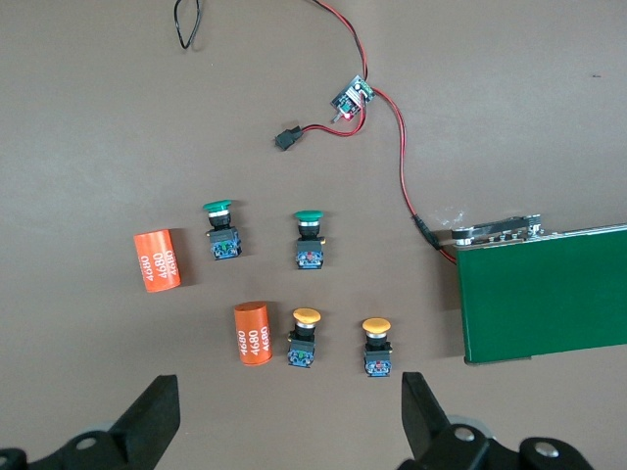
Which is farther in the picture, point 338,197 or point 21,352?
point 21,352

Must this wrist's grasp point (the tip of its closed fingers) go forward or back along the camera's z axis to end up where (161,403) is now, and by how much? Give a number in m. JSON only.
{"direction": "back", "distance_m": 0.031}

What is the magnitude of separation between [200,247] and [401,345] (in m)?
0.326

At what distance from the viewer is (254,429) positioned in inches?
22.95

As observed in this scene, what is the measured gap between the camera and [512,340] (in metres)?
0.479

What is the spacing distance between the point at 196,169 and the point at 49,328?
0.331m

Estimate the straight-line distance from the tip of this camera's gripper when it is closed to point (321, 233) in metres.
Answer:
0.382

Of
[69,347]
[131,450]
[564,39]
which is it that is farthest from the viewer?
[69,347]

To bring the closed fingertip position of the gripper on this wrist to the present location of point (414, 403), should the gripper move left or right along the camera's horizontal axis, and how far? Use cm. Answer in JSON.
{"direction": "right", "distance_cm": 4.4}

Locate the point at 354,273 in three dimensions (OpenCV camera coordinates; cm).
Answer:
(5.4, 4.9, 54.6)

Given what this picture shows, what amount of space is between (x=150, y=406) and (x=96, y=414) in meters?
0.584

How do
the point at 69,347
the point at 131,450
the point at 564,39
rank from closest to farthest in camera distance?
the point at 131,450 → the point at 564,39 → the point at 69,347

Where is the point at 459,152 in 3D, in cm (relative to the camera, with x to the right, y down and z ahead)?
(19.6, -11.9, 51.8)

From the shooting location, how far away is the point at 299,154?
1.719 ft

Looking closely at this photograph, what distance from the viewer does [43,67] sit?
51.5cm

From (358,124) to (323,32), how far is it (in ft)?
0.421

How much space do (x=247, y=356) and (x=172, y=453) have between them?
8.95 inches

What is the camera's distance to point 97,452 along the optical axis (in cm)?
9.9

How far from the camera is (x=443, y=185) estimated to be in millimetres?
525

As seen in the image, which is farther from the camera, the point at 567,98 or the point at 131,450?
the point at 567,98

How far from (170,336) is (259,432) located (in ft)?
0.659

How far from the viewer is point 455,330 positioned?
554 mm

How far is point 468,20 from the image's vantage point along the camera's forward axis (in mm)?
494

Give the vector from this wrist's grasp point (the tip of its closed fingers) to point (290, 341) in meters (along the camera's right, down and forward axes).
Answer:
(-0.026, 0.081, 0.368)

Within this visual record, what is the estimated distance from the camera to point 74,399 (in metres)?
0.582

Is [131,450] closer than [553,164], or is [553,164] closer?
[131,450]

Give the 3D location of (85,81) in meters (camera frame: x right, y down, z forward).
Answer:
(-0.317, -0.216, 0.516)
